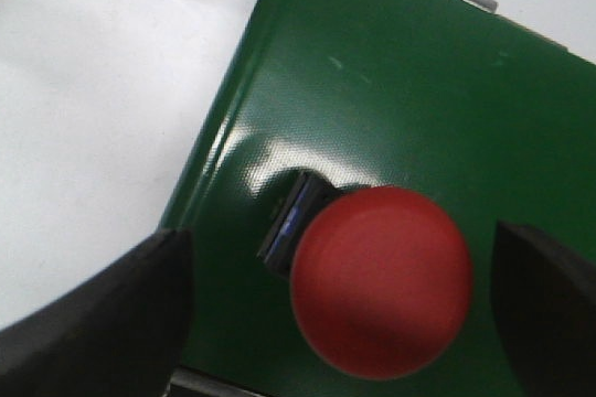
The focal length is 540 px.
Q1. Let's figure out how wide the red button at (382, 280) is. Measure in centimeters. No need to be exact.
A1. Around 4 cm

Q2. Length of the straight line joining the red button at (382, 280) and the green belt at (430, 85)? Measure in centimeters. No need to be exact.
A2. Around 9 cm

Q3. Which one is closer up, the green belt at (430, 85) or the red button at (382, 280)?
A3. The red button

